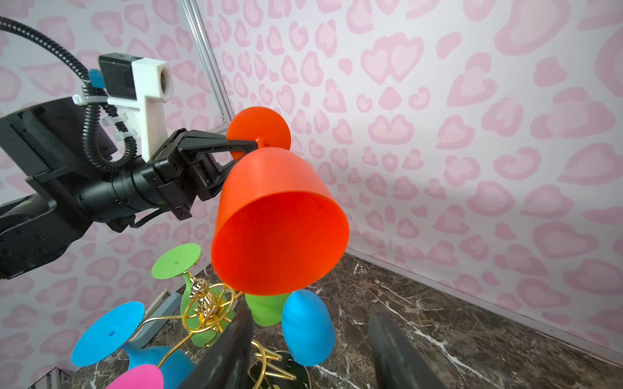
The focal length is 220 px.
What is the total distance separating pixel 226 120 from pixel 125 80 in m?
0.659

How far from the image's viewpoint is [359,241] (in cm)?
70.5

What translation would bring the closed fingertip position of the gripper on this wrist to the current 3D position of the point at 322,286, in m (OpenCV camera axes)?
(0.038, 0.193, 0.532)

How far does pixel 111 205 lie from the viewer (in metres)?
0.238

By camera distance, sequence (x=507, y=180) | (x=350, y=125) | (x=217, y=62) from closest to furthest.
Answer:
(x=507, y=180)
(x=350, y=125)
(x=217, y=62)

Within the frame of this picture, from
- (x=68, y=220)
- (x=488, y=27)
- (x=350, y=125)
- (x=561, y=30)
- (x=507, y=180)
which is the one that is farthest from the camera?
(x=350, y=125)

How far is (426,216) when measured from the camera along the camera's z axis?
1.702 feet

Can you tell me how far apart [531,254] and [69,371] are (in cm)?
116.8

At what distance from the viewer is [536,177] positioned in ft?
1.189

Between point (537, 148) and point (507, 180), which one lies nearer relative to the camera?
point (537, 148)

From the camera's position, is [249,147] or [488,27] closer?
[249,147]

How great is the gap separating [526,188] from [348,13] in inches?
17.58

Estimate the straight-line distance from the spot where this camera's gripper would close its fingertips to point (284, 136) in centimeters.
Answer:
20.6

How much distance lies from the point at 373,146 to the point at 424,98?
14.1cm

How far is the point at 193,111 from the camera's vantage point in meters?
0.741

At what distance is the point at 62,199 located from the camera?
0.223 metres

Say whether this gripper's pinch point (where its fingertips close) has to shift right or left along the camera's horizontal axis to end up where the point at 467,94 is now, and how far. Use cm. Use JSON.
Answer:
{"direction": "right", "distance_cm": 27.1}

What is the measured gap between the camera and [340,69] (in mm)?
492

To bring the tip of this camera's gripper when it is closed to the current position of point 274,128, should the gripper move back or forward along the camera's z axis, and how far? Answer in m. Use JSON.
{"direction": "forward", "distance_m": 0.161}

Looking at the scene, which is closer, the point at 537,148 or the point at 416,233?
the point at 537,148

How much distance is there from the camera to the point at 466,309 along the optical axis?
1.628 ft

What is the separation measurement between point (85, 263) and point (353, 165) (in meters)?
0.782

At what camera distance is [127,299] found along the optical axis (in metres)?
0.692

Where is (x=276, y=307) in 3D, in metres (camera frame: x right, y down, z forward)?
(-0.061, 0.192, 0.401)

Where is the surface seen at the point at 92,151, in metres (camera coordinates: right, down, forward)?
(-0.209, -0.040, 0.209)

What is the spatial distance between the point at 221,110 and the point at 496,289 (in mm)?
947

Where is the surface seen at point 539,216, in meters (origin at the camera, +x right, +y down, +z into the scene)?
(0.404, 0.033, 0.383)
